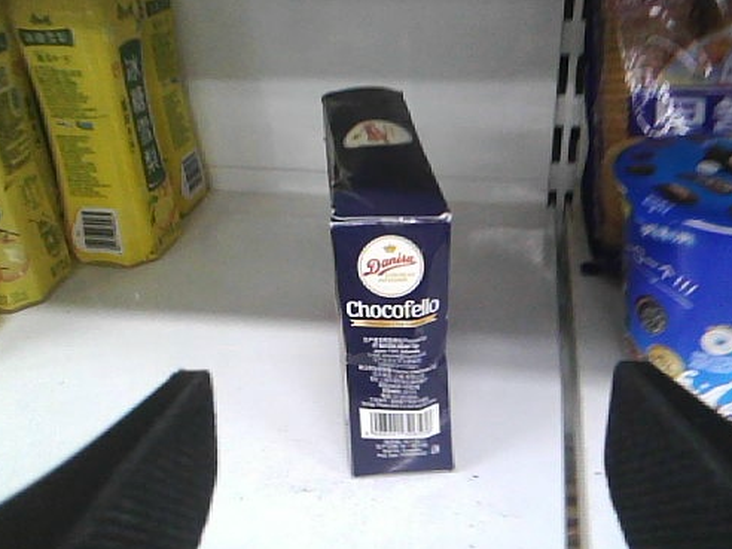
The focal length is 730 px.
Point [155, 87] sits 485 mm from the camera.
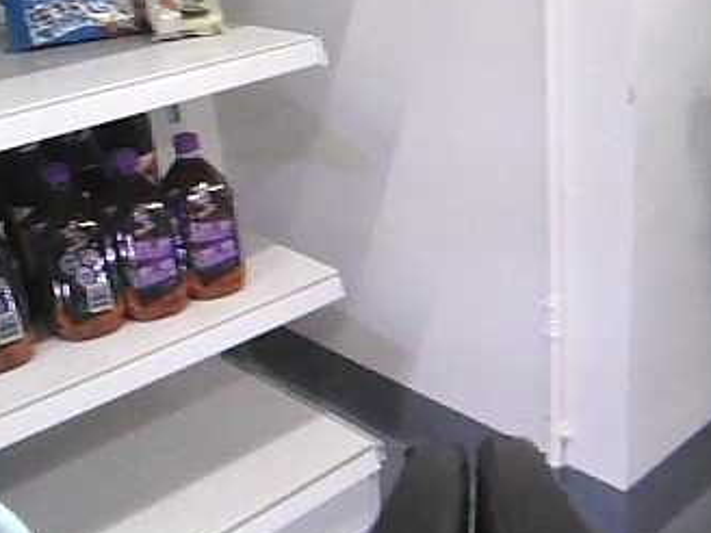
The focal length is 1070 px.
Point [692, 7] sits 1229 mm from the camera.
